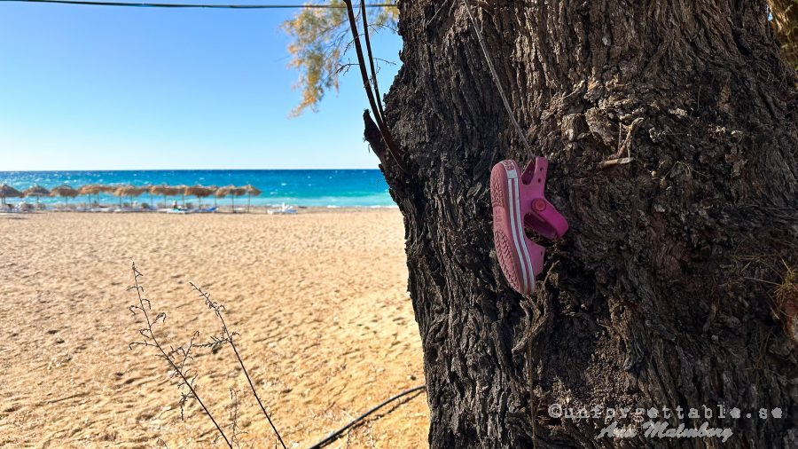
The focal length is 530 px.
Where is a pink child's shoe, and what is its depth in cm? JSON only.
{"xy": [519, 214], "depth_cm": 65.3}
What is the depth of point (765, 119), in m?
0.683
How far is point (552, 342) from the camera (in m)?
0.719
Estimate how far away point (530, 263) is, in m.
0.643
